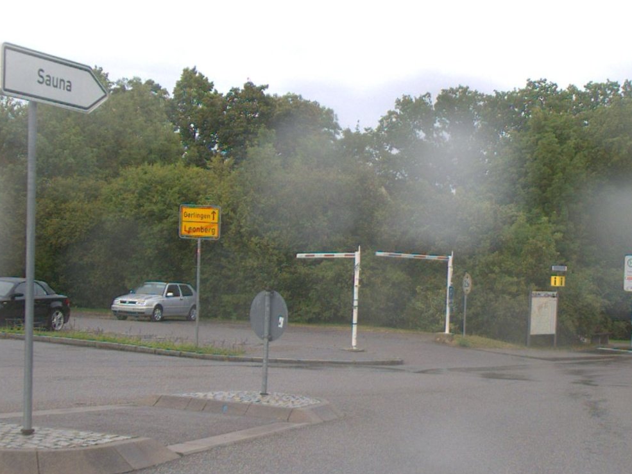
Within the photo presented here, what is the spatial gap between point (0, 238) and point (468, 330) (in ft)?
69.2

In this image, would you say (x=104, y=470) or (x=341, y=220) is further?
(x=341, y=220)

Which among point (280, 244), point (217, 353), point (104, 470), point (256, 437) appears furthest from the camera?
point (280, 244)

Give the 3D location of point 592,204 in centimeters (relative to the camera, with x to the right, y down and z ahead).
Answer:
(1802, -201, 6691)

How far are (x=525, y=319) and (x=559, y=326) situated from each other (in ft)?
6.26

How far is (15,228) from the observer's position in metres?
45.4

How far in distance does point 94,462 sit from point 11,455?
556mm

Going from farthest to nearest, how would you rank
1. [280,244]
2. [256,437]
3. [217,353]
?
[280,244] > [217,353] > [256,437]

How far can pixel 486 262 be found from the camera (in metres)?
39.1

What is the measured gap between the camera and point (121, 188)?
43537 millimetres

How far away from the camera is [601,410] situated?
46.4 feet

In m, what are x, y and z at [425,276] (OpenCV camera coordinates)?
(4.36, 1.50, 41.00)

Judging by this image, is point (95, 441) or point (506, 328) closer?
point (95, 441)

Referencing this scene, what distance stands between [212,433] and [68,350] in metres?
11.0

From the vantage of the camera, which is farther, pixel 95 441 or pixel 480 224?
pixel 480 224

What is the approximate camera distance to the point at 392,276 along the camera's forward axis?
40465 mm

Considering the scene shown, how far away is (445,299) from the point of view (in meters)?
38.5

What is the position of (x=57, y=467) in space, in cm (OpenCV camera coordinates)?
(-174, 148, 704)

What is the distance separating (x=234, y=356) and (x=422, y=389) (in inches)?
265

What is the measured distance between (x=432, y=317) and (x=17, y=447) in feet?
108

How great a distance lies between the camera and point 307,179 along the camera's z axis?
41.6 meters

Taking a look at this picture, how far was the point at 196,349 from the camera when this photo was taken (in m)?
21.8

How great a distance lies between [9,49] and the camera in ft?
24.4
